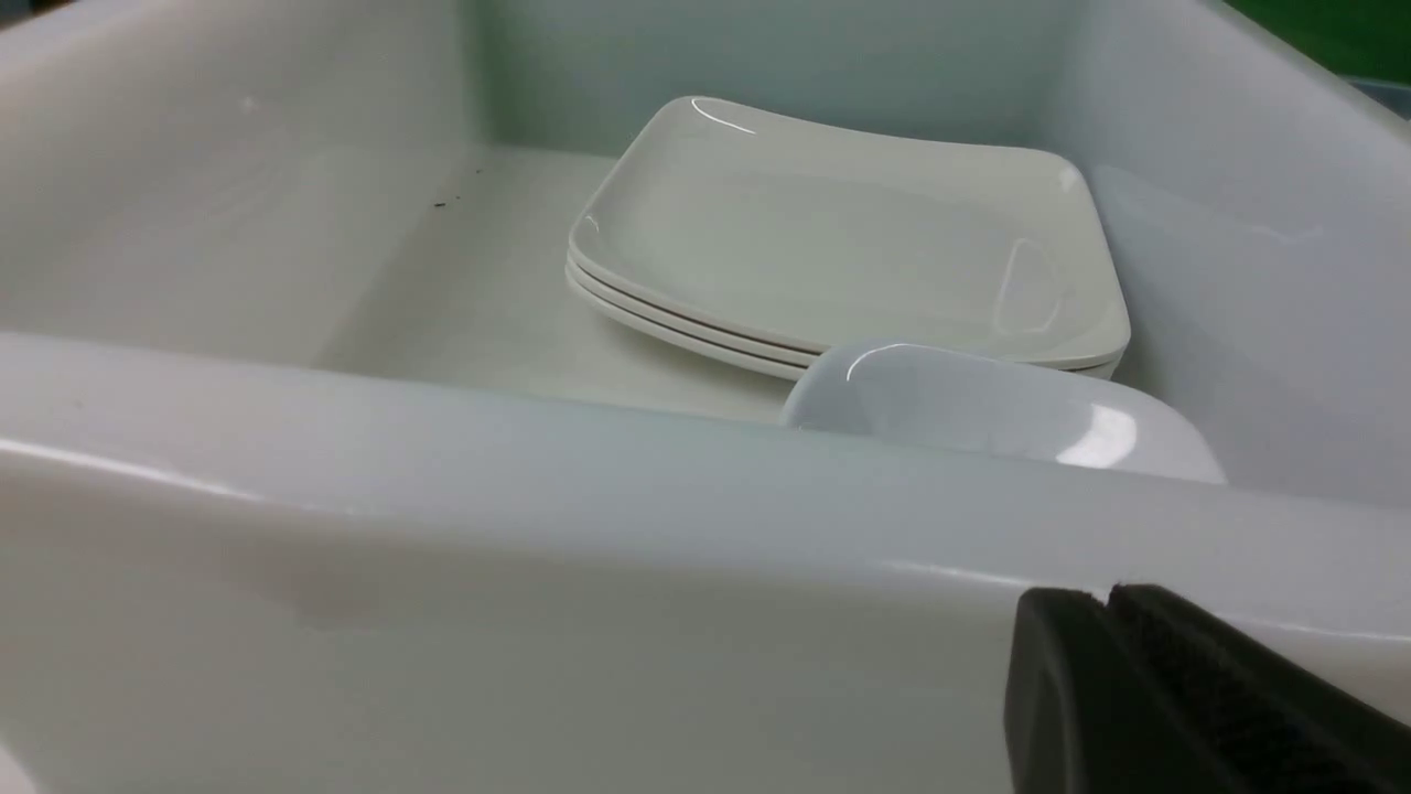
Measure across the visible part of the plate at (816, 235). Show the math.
True size ≈ 23.9 cm
Edge pixels: (592, 198), (1117, 282)
Size in pixels = √((1117 - 592)² + (282 - 198)²) = 532 px
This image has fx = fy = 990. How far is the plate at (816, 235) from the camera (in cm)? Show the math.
Depth = focal length × true size / size in pixels = 990 × 23.9 / 532 = 44.5 cm
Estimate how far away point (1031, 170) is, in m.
0.525
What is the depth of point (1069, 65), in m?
0.543
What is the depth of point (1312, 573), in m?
0.128
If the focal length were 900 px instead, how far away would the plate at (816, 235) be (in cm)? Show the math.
Depth = focal length × true size / size in pixels = 900 × 23.9 / 532 = 40.4 cm
